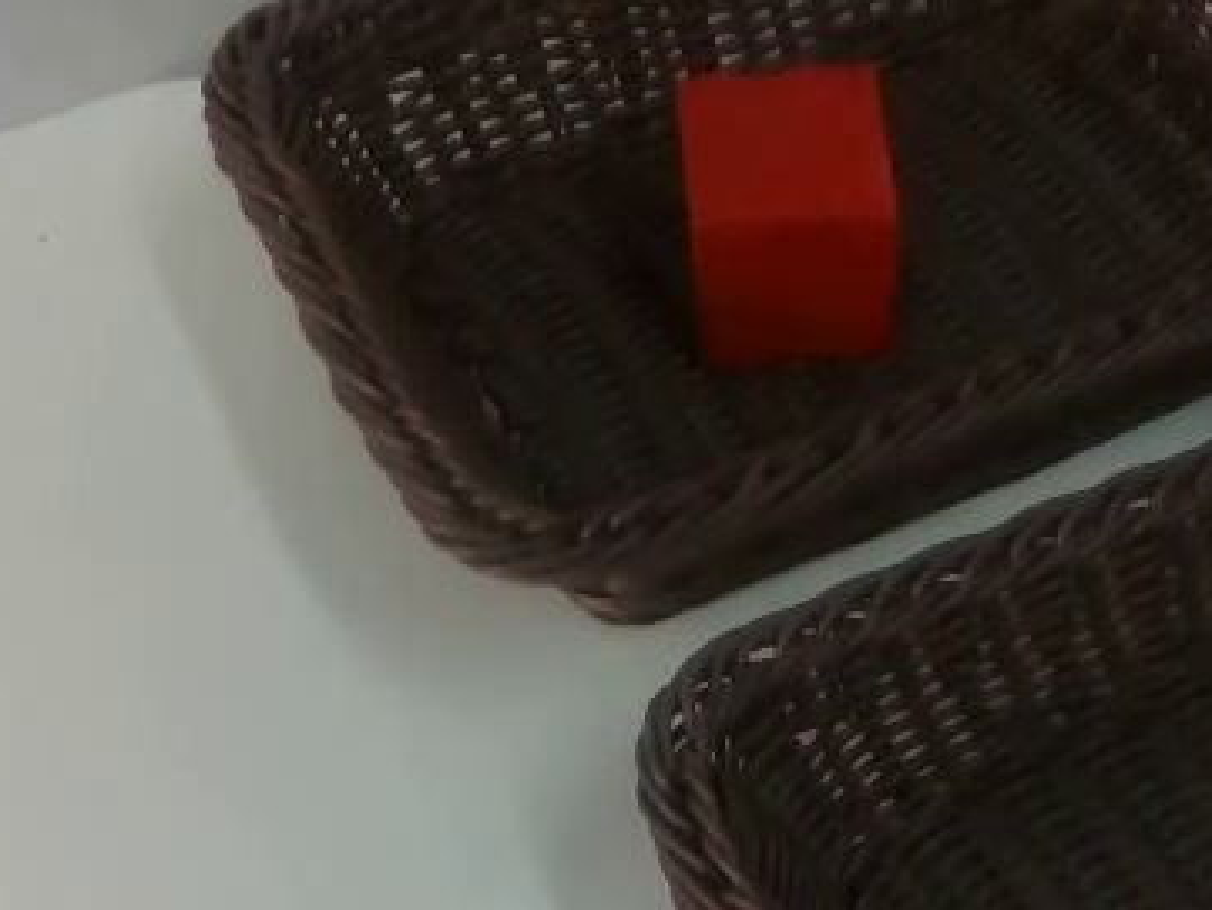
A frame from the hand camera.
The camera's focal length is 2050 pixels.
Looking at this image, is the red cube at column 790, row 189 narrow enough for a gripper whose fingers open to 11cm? yes
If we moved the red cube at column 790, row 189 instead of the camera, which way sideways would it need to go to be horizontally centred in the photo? left
